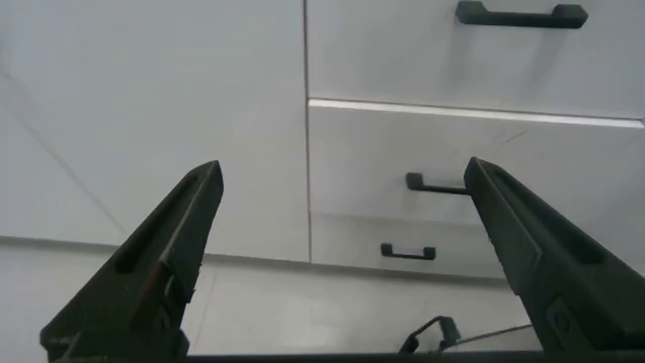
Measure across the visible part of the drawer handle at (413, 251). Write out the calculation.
True size: about 10.5 cm
Opposite edges: (381, 249), (436, 254)
Size in the image = sqrt((436 - 381)^2 + (254 - 249)^2) = 55 px
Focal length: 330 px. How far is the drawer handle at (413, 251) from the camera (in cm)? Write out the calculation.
Depth = focal length * true size / size in the image = 330 * 10.5 / 55 = 63.0 cm
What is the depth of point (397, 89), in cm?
36.5
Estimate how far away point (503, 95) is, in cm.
36.2
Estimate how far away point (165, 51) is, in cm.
34.5
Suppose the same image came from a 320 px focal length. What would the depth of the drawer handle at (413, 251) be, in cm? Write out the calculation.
Depth = focal length * true size / size in the image = 320 * 10.5 / 55 = 61.1 cm
